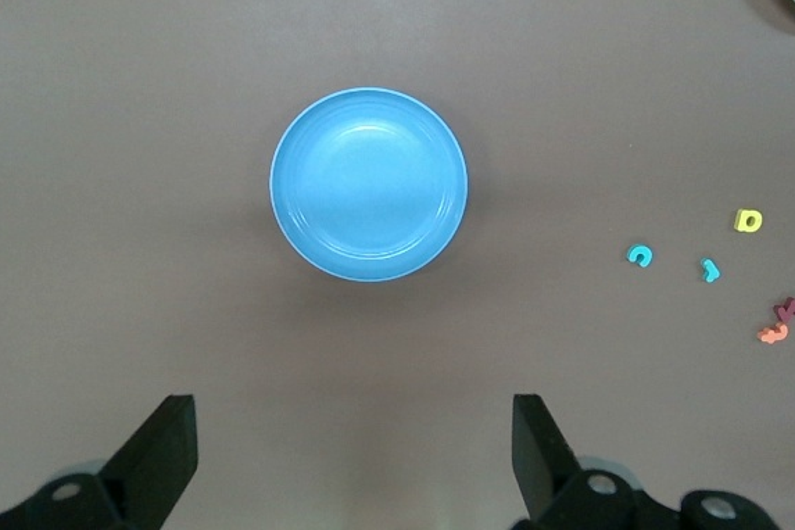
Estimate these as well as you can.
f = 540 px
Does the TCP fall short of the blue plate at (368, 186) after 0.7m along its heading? no
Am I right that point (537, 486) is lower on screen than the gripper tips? yes
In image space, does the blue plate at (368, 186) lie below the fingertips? no
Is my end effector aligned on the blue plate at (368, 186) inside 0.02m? no
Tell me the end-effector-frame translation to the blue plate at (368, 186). left: 0.013m; up: 0.045m; forward: 0.397m
